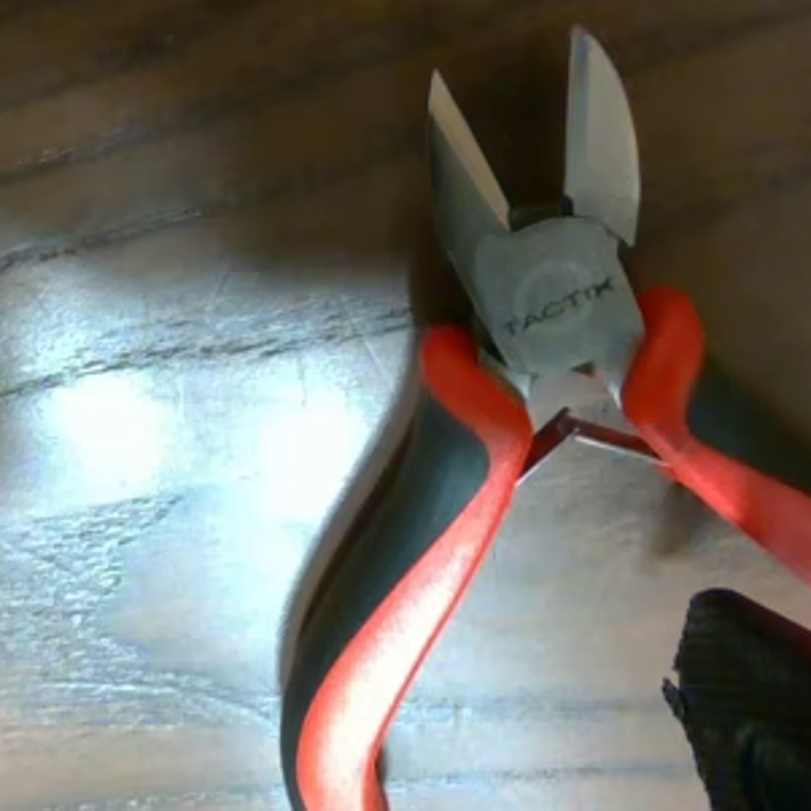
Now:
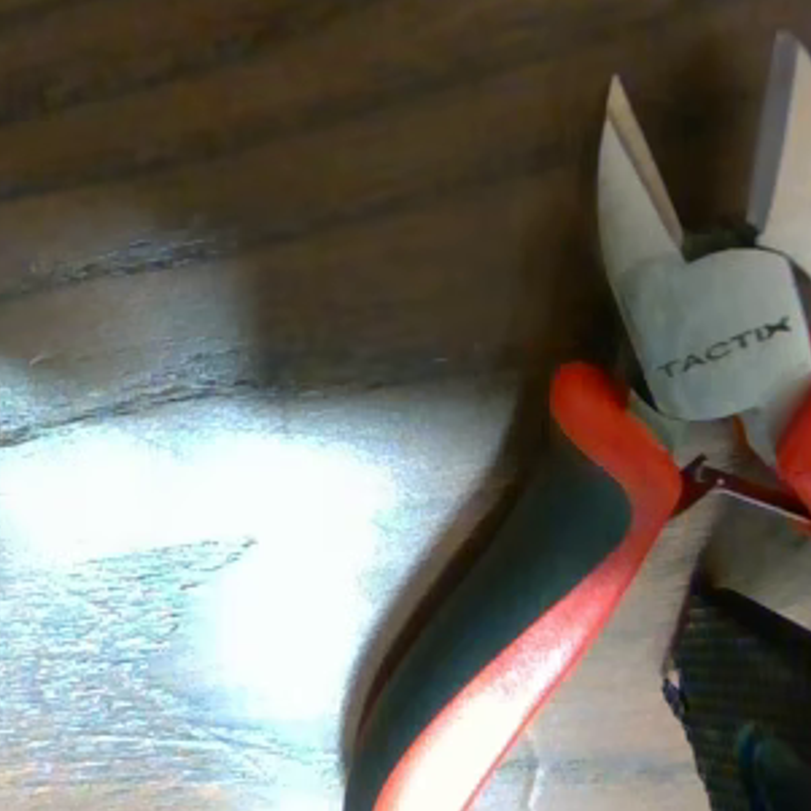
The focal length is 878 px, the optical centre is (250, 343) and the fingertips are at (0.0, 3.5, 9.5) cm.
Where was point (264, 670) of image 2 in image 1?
[202, 619]
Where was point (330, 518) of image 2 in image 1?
[245, 476]
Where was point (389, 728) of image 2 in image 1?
[307, 670]
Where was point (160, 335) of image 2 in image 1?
[78, 314]
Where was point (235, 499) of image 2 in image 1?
[160, 460]
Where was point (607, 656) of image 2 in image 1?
[511, 599]
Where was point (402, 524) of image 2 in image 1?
[311, 479]
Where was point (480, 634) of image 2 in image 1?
[375, 584]
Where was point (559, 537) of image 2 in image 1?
[434, 490]
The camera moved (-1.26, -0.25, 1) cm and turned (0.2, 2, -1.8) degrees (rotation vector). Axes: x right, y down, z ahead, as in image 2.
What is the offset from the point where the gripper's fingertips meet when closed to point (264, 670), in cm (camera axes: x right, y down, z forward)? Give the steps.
In image 1: (202, 619)
Lens distortion: small
Without the rotation = (202, 619) rotated by (-0.2, -2, 1.8) degrees = (162, 621)
Parallax in x = 162 - 264 = -102 px
Pixels from centre = 162 - 250 = -88 px
Depth = (focal length * move right - pixels from centre * move ahead) / parallax = (878 * (-1.26) - (-88) * 1) / (-102) = (-1106.28 - (-88)) / (-102) = -1018.28 / (-102) = 10.0 cm
Right of the camera = (x - centre x) * depth / focal length = (264 - 250) * 10.0 / 878 = 0.2 cm
Down from the camera = (y - centre y) * depth / focal length = (670 - 343) * 10.0 / 878 = 3.7 cm
Offset = (right, down, depth) - fingertips = (0.2, 3.7, 10.0) - (0.0, 3.5, 9.5) = (0.2, 0.2, 0.5) cm
Between the fingers? yes
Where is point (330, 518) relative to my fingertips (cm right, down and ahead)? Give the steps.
In image 1: (245, 476)
Lens distortion: small
Without the rotation = (245, 476) rotated by (-0.2, -2, 1.8) degrees = (210, 479)
Parallax in x = 210 - 330 = -120 px
Pixels from centre = 210 - 250 = -40 px
Depth = (focal length * move right - pixels from centre * move ahead) / parallax = (878 * (-1.26) - (-40) * 1) / (-120) = (-1106.28 - (-40)) / (-120) = -1066.28 / (-120) = 8.9 cm
Right of the camera = (x - centre x) * depth / focal length = (330 - 250) * 8.9 / 878 = 0.8 cm
Down from the camera = (y - centre y) * depth / focal length = (518 - 343) * 8.9 / 878 = 1.8 cm
Offset = (right, down, depth) - fingertips = (0.8, 1.8, 8.9) - (0.0, 3.5, 9.5) = (0.8, -1.7, -0.6) cm
Between the fingers? maybe
